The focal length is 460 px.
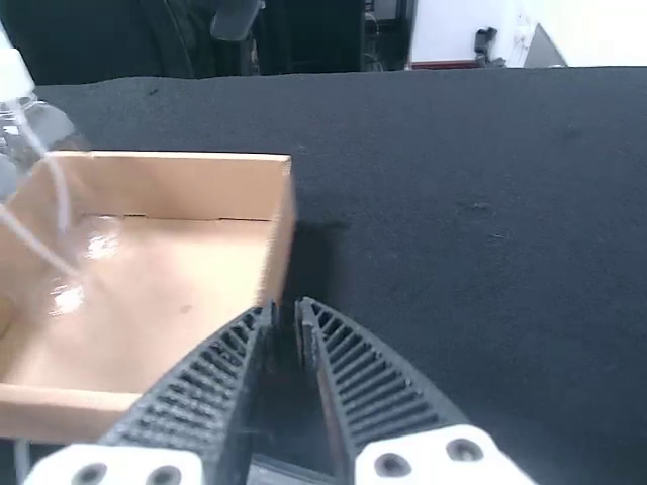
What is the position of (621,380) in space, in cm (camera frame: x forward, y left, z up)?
(20.9, -13.9, -6.6)

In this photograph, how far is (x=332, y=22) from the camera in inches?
53.05

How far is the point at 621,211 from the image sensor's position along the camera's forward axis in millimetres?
273

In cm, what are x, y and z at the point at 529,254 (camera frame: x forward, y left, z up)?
(25.7, -11.9, -1.0)

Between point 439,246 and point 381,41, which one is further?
point 381,41

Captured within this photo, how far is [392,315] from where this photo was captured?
0.779 feet

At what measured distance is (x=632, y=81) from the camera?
0.357 meters

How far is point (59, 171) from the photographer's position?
0.798 ft

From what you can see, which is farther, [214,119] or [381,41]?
[381,41]

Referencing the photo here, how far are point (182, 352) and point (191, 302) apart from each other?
0.033 m

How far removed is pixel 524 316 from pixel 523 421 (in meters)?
0.053

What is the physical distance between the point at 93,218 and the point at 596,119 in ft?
1.133

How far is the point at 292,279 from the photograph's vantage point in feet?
0.839

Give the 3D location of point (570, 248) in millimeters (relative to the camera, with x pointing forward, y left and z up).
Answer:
(258, -142, -7)

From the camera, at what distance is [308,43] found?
4.483ft

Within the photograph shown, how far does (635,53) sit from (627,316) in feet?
2.256

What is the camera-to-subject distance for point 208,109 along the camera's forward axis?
0.369m

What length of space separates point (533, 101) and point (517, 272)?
165mm

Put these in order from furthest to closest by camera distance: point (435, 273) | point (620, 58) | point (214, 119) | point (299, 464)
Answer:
point (620, 58), point (214, 119), point (435, 273), point (299, 464)

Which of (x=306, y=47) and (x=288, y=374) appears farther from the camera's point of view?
(x=306, y=47)

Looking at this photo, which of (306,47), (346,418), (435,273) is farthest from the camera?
(306,47)

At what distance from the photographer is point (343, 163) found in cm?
31.7

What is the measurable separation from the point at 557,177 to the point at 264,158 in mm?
188
